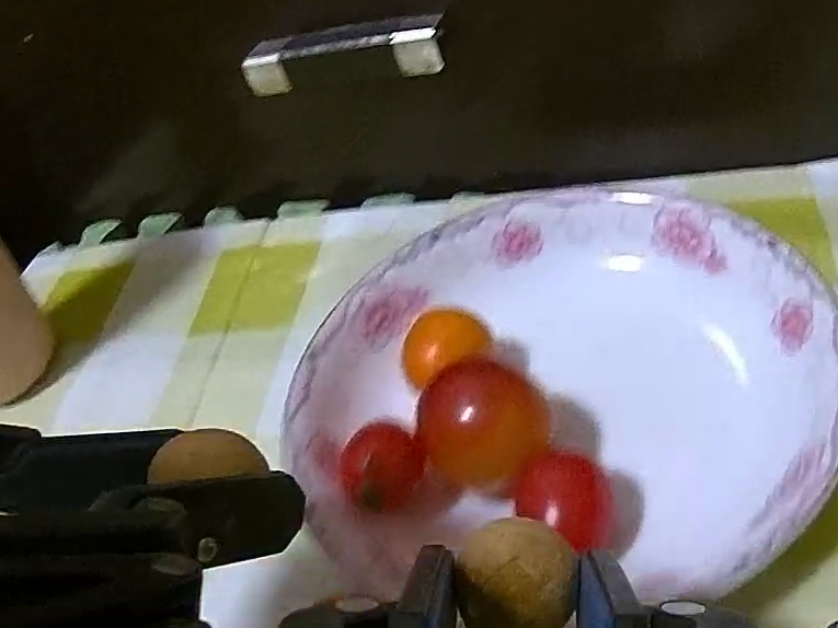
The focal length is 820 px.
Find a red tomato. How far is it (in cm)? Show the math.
Pixel: (565, 490)
Edges: (522, 468), (610, 521)
Size in the image = √((610 − 522)² + (521 − 468)²) = 103 px
Actual size ≈ 3.0 cm
Distance from the camera = focal length × actual size / size in the image = 820 × 3.0 / 103 = 23.9 cm
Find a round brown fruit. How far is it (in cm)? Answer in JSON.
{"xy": [516, 565], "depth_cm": 13.7}
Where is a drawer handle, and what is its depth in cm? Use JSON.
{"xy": [382, 46], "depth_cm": 31.5}
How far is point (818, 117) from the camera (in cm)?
32.2
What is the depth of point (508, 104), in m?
0.345
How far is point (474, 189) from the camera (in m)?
0.382
